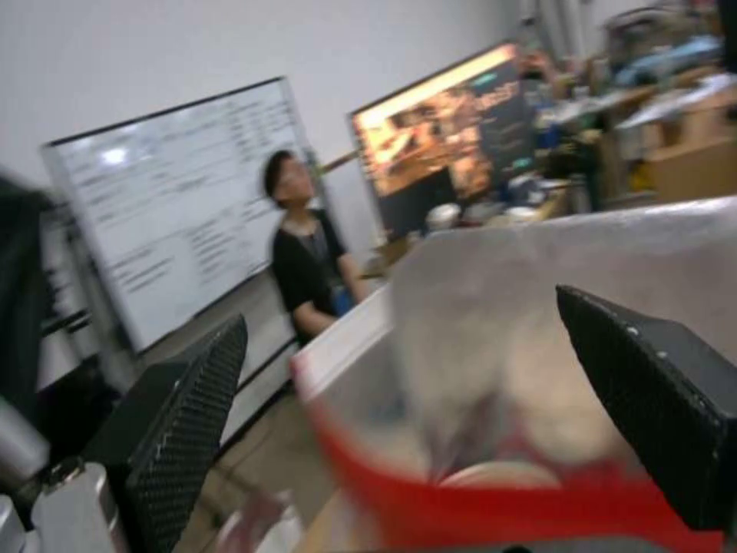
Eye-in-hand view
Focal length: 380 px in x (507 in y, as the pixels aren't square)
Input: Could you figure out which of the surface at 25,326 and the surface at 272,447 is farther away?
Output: the surface at 272,447
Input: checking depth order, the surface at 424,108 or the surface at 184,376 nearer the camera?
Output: the surface at 184,376
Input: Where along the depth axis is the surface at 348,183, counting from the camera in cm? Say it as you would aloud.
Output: three hundred twenty-one centimetres
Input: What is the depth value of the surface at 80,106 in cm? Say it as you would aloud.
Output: two hundred five centimetres
